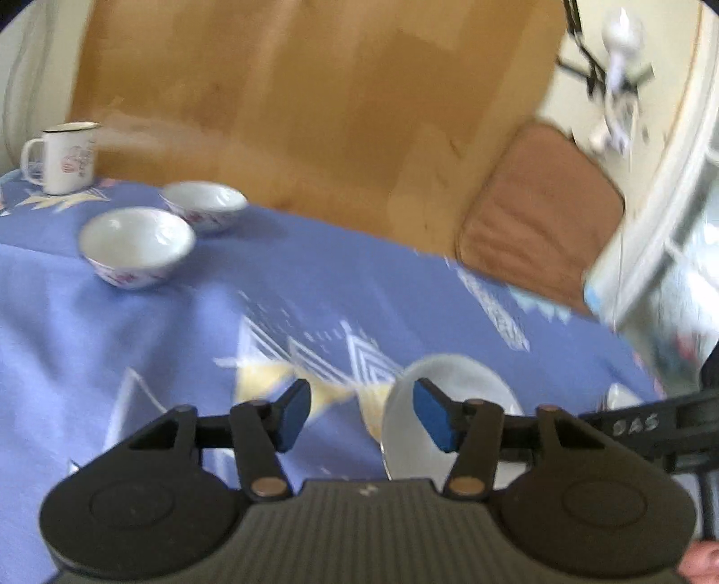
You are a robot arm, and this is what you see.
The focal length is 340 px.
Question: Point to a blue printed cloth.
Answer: 134,324

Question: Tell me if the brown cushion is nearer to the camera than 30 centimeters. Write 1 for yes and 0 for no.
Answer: 0

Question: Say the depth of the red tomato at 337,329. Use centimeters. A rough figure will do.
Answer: No red tomato visible.

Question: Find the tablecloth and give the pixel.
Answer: 314,279

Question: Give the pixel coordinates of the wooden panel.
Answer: 314,103

